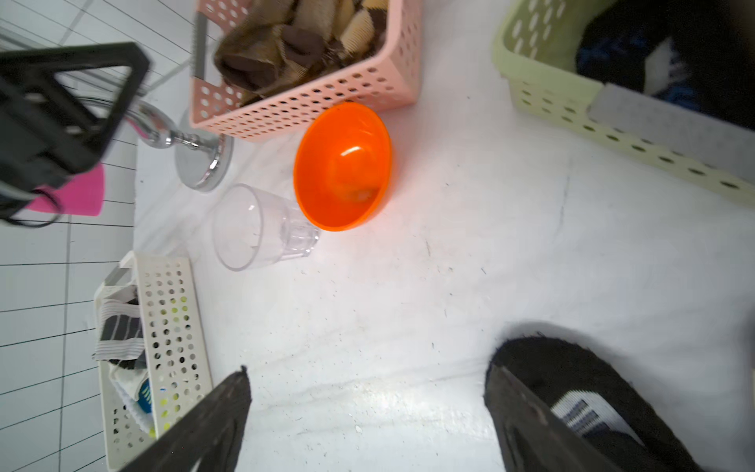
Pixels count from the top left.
Where, left or right, would the green basket at <538, 36> be in a left-right mirrored copy of the picture?
=> Left
If the green basket at <538, 36> were shoved to the left across the picture, would it head toward the middle or the edge?
=> The middle
